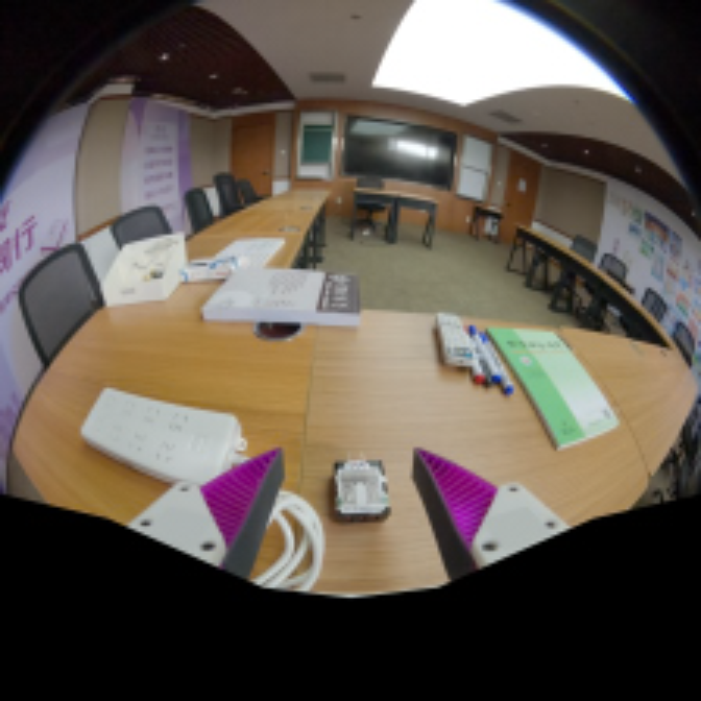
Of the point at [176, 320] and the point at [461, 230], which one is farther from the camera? point at [461, 230]
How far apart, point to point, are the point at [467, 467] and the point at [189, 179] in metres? 5.09
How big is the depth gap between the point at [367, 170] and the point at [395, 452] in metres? 4.17
